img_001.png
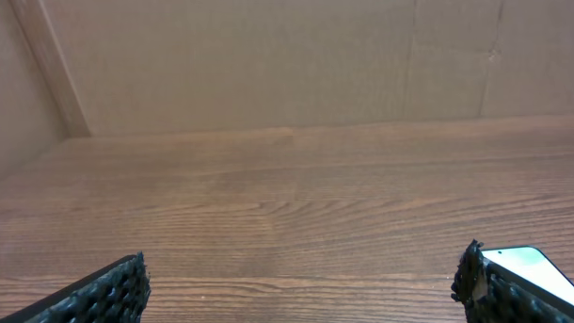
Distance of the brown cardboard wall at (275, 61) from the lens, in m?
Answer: around 0.570 meters
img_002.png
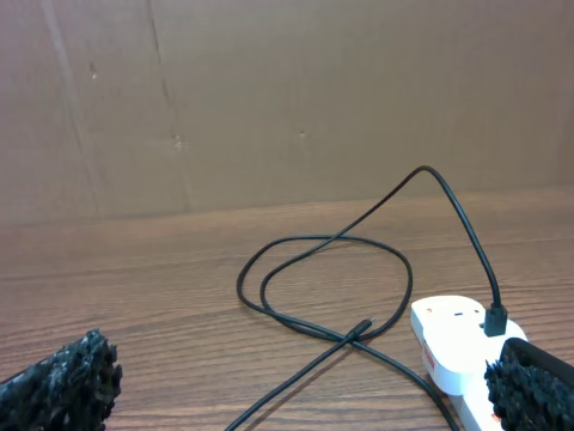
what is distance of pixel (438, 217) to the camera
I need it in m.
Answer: around 0.542 meters
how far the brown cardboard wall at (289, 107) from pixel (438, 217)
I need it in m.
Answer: around 0.269 meters
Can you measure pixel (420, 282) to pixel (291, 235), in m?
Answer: around 0.192 meters
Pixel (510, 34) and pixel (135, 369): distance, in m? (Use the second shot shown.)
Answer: around 0.622 meters
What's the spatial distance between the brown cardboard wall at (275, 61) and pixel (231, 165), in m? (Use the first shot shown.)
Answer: around 0.214 meters
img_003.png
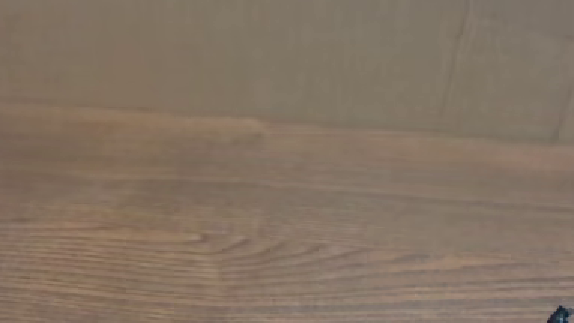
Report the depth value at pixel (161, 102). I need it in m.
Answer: around 0.621 meters
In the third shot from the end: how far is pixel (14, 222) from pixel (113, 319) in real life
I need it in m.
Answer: around 0.481 meters
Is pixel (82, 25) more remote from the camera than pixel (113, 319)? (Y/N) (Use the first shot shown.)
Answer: Y
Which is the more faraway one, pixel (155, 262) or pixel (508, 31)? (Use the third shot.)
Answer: pixel (508, 31)
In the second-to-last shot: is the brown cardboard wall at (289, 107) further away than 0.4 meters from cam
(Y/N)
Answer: Y
